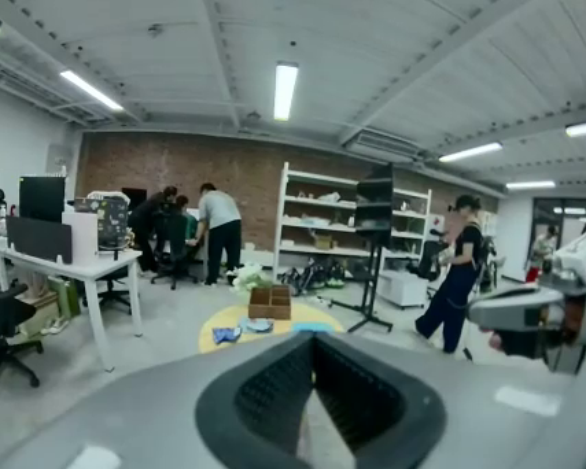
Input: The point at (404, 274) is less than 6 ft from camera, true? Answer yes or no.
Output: No
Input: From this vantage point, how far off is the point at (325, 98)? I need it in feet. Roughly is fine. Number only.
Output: 9
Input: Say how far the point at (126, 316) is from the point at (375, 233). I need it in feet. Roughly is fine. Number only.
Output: 9
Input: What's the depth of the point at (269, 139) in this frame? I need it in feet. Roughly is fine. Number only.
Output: 12
